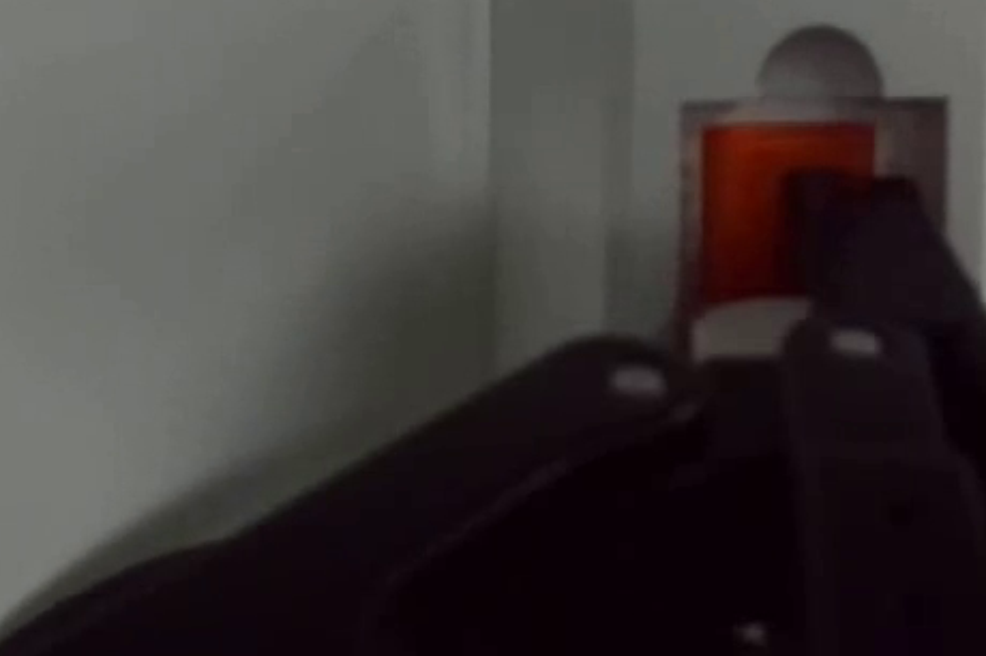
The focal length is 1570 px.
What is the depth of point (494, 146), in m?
0.199
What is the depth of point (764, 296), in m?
0.169
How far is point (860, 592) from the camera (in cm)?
9.0
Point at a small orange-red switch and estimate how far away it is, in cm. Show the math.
Location: (751, 153)
Edges: (785, 123), (785, 294)
Apparent span = 294 - 123 = 171 px
True span: about 1.9 cm
Distance from the camera = focal length * true span / apparent span = 1570 * 1.9 / 171 = 17.4 cm
